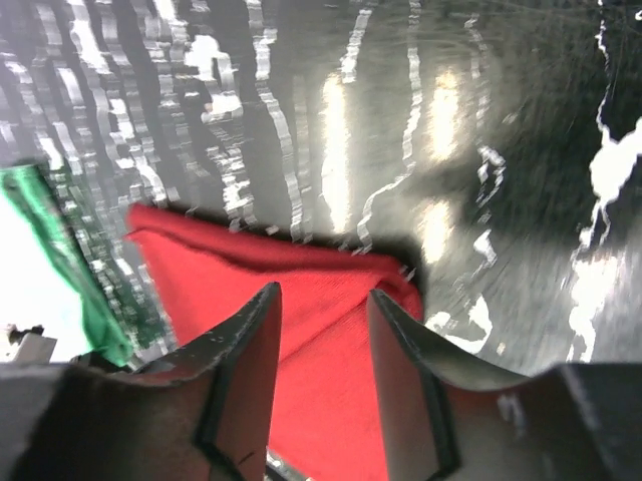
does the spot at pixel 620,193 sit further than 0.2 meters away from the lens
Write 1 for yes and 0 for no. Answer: 0
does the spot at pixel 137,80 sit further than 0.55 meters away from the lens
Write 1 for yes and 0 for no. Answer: 0
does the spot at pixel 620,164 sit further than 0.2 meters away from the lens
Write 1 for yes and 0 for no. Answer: 0
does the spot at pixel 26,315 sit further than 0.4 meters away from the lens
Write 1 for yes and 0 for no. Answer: 1
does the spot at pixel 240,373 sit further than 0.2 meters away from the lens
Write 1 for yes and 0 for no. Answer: 0
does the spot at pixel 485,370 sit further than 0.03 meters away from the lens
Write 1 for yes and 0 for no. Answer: 1
